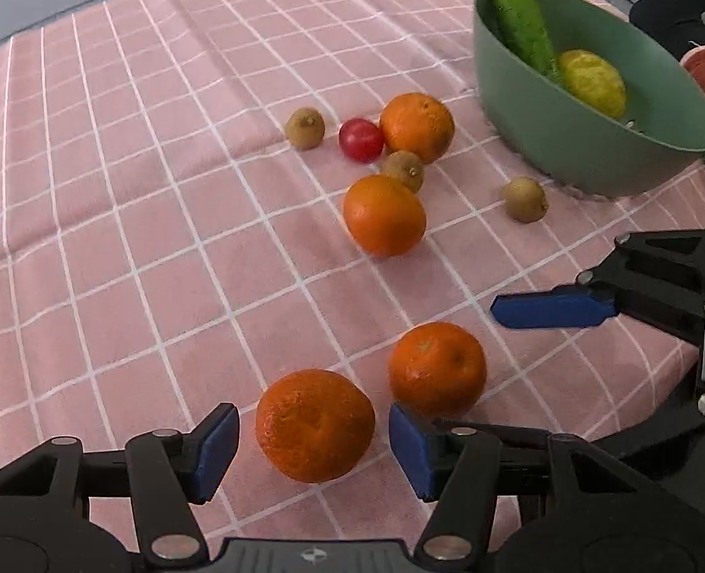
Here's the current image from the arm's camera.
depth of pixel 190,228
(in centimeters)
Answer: Around 24 cm.
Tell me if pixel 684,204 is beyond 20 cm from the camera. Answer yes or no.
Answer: Yes
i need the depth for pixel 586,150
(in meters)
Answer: Depth: 0.24 m.
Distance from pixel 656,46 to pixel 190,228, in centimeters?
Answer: About 39 cm.
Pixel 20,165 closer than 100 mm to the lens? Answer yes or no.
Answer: No
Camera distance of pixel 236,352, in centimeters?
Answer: Around 21 cm.
